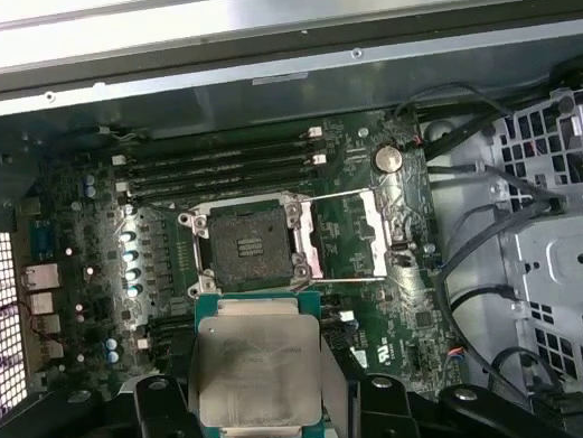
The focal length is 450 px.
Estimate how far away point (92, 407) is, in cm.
10.0
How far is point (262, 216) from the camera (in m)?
0.335
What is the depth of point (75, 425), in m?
0.096
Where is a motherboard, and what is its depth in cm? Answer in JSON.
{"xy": [138, 225], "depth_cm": 34.0}
